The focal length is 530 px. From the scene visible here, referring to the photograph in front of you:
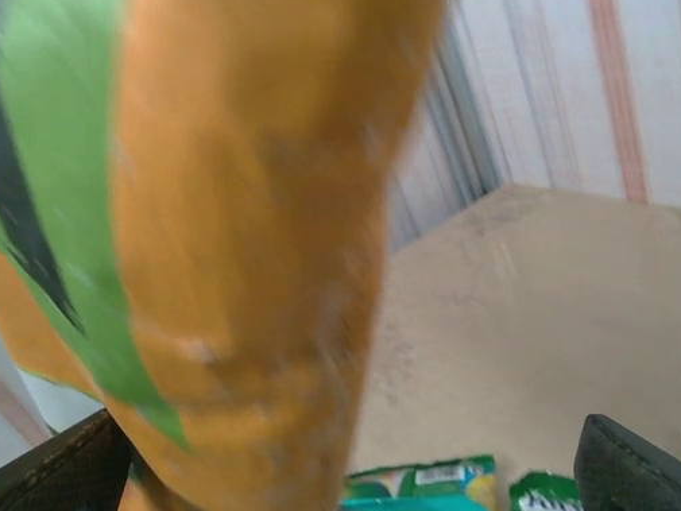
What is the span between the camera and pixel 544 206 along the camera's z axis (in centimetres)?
74.6

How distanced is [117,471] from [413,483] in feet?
1.116

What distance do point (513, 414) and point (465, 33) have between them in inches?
22.16

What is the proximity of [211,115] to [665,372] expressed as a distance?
471 mm

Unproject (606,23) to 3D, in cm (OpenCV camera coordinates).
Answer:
(28.9, -25.3, 57.2)

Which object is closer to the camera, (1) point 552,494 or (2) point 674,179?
(1) point 552,494

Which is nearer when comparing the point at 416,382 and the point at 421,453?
the point at 421,453

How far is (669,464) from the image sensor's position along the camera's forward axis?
74 millimetres

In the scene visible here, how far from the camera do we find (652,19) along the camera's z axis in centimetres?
52.6

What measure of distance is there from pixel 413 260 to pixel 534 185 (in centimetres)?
23.0

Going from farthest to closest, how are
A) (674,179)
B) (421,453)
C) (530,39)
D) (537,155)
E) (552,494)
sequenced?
(537,155), (530,39), (674,179), (421,453), (552,494)

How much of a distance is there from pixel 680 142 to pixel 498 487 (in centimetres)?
42.5

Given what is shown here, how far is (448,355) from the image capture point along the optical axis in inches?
21.73

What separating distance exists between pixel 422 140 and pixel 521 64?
0.663 ft

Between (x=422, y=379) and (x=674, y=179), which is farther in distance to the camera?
(x=674, y=179)

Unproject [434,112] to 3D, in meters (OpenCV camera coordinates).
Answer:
(0.152, -0.230, 0.855)

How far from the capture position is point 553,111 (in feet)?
2.305

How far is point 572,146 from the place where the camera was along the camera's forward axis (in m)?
0.706

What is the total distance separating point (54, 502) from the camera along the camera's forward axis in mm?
73

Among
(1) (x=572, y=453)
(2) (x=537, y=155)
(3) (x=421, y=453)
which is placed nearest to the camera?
(1) (x=572, y=453)

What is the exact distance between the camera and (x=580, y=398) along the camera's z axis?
0.433 m

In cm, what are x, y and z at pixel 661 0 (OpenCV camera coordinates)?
(31.2, -24.8, 50.8)

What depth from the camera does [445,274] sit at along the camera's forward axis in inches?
27.52
